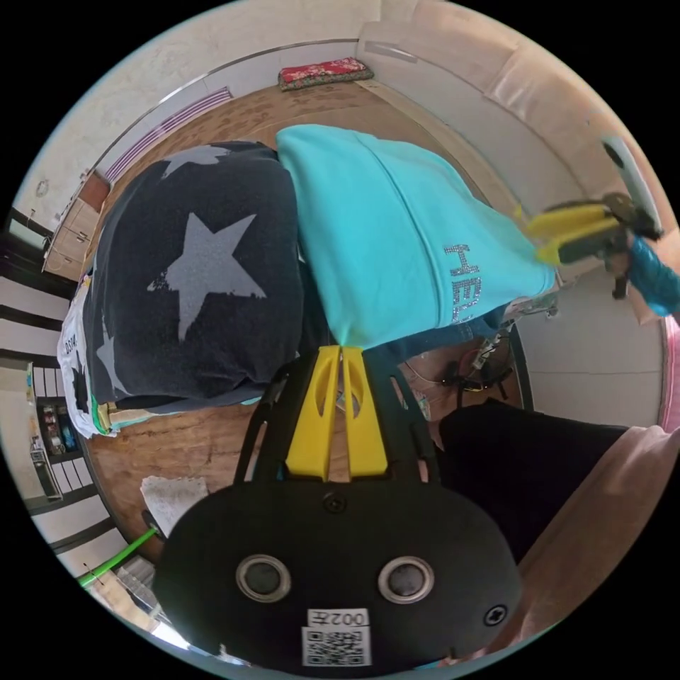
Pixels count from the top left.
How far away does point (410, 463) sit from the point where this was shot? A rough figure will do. It's about 6 cm away.
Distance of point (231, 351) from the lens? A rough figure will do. It's about 12 cm away.
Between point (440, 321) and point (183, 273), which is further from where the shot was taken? Point (440, 321) is further.
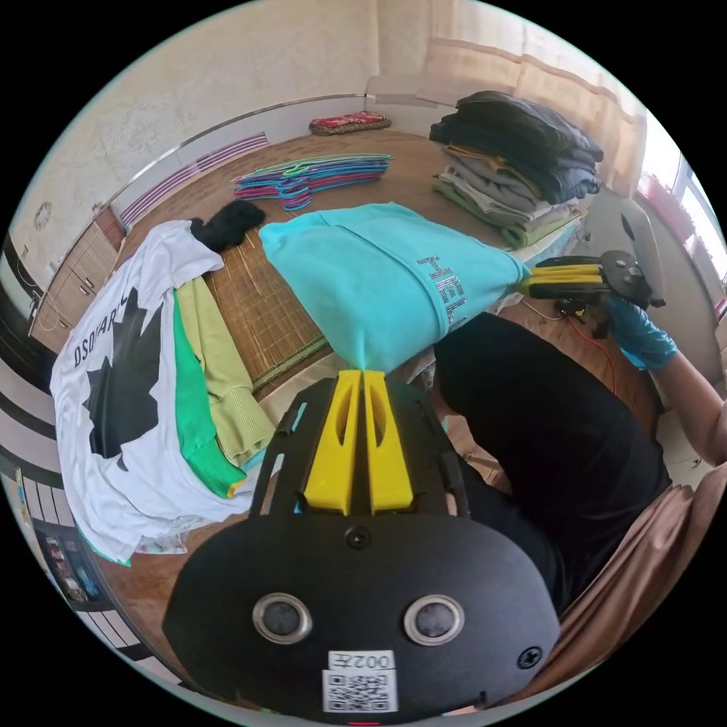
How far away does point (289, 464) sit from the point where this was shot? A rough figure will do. It's about 7 cm away.
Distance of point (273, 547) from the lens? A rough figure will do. It's about 4 cm away.
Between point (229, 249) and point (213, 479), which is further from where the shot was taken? Point (229, 249) is further.
